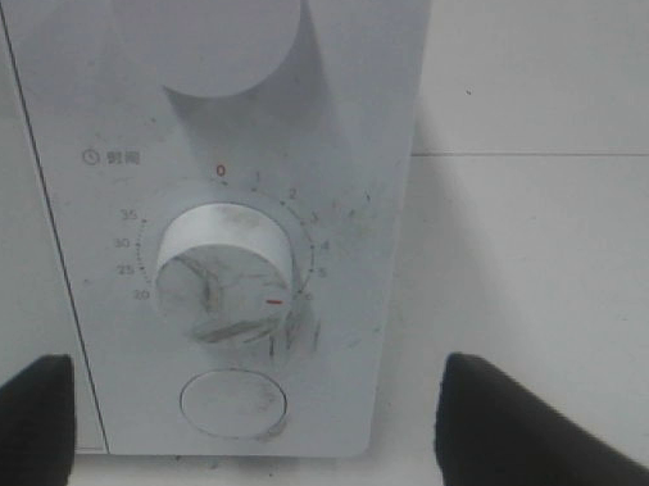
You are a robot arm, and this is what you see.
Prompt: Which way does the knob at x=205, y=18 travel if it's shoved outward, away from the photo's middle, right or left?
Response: left

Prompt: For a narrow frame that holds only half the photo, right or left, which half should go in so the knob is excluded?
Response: right

